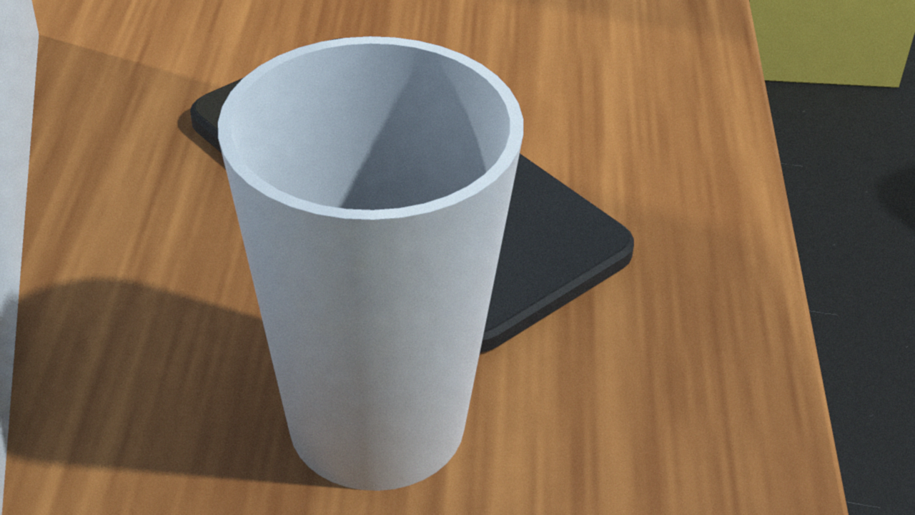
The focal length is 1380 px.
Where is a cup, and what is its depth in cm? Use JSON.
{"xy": [379, 276], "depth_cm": 30.0}
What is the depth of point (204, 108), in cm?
47.3
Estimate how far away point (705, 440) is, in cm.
37.9
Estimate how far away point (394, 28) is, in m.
0.527
